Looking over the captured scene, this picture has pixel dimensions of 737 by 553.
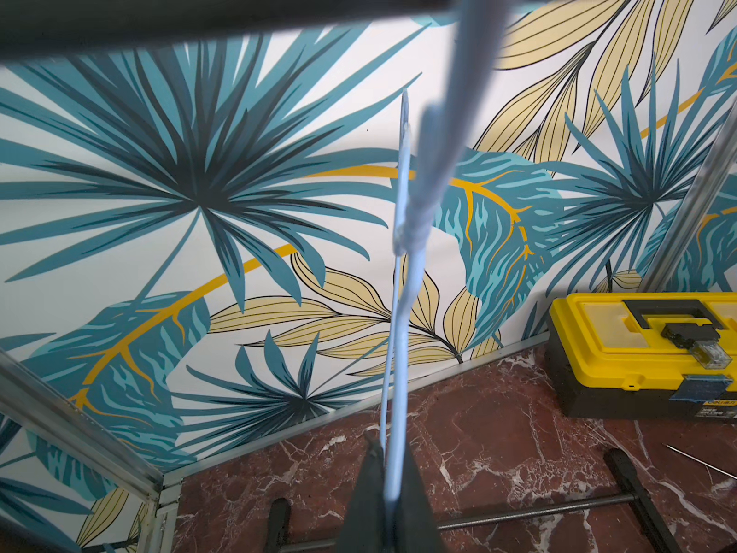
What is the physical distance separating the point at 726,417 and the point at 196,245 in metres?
0.90

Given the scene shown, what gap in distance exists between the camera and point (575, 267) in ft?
2.14

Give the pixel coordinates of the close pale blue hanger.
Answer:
[430, 158]

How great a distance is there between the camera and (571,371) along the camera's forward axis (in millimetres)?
511

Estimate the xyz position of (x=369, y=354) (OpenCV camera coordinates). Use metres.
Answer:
(0.004, 0.145, 0.615)

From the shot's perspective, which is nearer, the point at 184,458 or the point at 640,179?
the point at 640,179

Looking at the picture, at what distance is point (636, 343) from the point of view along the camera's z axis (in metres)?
0.47

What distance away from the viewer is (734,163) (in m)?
0.55

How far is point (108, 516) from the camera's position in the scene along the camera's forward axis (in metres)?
0.54

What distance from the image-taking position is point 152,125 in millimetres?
331

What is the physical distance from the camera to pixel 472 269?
22.52 inches

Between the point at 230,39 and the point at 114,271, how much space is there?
0.947 feet

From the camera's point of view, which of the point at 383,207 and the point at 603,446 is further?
the point at 603,446

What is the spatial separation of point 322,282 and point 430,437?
1.160 ft

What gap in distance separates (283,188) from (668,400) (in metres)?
0.69

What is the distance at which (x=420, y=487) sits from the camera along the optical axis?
0.07 meters

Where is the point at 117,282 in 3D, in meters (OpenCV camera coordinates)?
(-0.312, 0.007, 0.407)

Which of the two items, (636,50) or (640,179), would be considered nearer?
(636,50)
